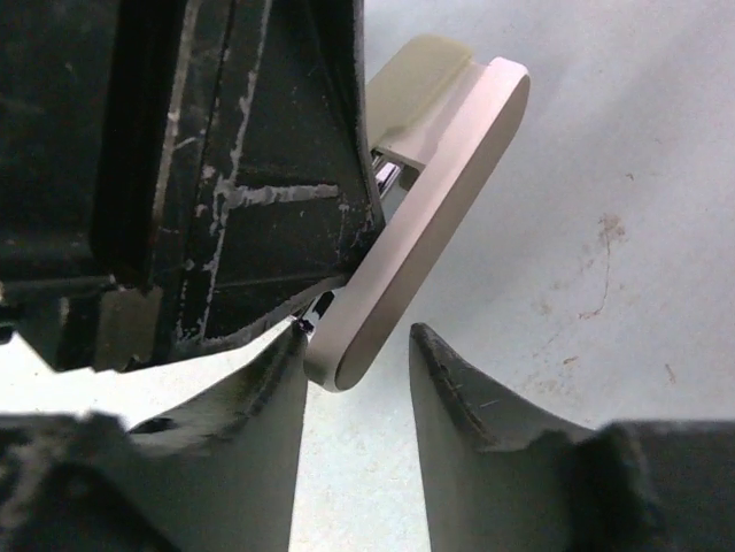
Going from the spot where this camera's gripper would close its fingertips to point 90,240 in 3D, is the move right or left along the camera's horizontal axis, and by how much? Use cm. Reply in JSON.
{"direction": "left", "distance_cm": 2.7}

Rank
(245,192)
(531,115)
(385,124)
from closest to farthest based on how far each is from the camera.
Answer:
(245,192)
(385,124)
(531,115)

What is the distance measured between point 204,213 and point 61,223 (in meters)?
0.016

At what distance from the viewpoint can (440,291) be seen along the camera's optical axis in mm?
180

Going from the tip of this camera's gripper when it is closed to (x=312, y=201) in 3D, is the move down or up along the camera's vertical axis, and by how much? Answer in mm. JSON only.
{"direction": "up", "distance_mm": 33}

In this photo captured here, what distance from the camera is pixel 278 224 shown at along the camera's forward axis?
0.090 metres

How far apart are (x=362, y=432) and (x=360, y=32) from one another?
0.423 feet

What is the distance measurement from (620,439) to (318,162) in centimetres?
7.4

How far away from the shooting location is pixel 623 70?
20.0 cm

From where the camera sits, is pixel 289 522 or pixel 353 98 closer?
pixel 353 98

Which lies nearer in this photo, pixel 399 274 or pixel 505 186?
pixel 399 274

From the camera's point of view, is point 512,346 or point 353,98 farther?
point 512,346

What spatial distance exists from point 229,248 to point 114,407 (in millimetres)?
118

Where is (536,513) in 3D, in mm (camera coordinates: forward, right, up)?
(51, 17, -24)

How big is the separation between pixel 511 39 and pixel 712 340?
139 millimetres

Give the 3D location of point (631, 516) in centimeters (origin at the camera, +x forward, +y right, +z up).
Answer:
(3.4, 1.8, -1.6)

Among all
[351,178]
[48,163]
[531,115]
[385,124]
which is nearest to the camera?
[48,163]

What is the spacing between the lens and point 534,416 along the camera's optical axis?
0.080 m

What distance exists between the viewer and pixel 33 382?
0.167 meters

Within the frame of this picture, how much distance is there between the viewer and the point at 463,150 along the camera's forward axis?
0.130 m

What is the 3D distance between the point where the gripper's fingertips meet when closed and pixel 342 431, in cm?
4.1

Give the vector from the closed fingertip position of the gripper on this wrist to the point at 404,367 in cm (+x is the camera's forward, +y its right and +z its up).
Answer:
(2.5, 1.6, -1.4)

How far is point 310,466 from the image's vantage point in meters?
0.167

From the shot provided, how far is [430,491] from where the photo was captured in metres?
0.107

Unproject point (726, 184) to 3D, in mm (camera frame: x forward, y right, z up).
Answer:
(194, 140, 36)

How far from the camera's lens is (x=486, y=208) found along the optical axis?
187 mm

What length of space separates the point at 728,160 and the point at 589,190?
59 millimetres
